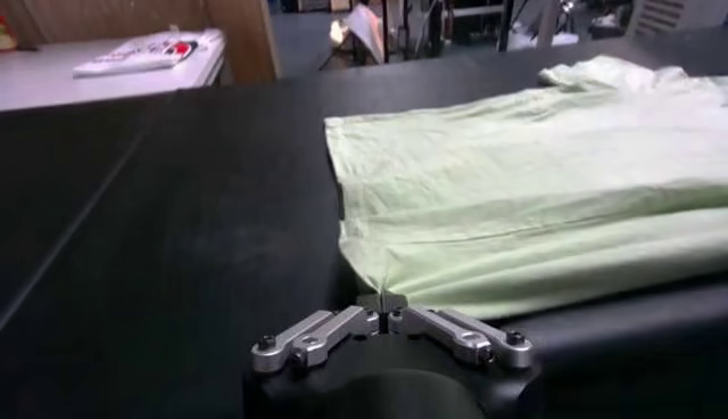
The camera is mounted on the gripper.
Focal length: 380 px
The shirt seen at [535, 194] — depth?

~32.5 cm

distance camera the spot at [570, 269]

~24.3 cm

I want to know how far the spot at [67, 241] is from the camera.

~32.5 cm

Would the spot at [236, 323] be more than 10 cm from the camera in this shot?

yes

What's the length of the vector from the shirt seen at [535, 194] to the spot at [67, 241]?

~41.1 cm

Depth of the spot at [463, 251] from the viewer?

~28.4 cm

